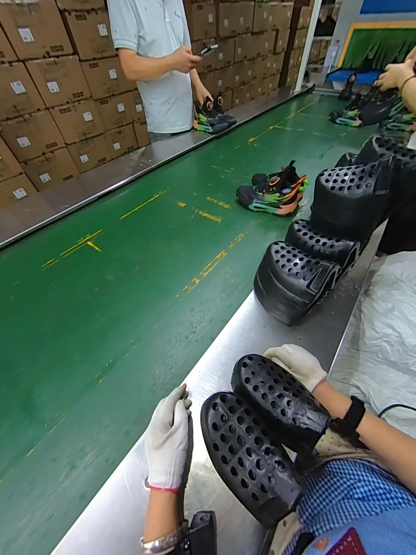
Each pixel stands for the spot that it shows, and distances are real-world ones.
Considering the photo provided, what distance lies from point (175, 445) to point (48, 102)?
2.93m

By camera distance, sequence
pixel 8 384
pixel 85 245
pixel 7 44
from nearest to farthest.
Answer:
pixel 8 384 < pixel 85 245 < pixel 7 44

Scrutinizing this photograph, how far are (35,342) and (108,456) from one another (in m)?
0.33

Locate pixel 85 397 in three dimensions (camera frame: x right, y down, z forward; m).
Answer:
(-0.262, 0.257, 0.447)

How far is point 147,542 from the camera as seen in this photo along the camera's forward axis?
269mm

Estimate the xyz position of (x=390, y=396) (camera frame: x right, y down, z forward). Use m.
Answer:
(0.431, 0.281, 0.492)

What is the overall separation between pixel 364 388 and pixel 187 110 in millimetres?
1576

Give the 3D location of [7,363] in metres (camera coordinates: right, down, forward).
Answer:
(-0.471, 0.201, 0.490)

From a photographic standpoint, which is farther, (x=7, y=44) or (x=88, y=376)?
(x=7, y=44)

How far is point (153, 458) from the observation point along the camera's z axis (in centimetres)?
31.6

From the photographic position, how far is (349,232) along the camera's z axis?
1.564ft

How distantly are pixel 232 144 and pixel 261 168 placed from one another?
0.37 m

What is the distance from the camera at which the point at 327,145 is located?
1282 millimetres

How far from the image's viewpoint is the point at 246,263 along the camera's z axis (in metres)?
0.68

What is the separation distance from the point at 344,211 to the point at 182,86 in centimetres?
126.5

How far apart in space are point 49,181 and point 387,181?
2.85 m

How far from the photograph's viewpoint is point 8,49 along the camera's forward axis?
165.2 centimetres

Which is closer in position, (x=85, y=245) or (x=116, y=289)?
(x=116, y=289)

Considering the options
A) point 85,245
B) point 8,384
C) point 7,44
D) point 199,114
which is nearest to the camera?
point 8,384

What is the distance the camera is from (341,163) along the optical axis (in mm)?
698

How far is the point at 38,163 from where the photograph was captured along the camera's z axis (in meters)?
2.08

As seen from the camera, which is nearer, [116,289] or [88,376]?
[88,376]

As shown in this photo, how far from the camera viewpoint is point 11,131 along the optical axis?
6.042 ft
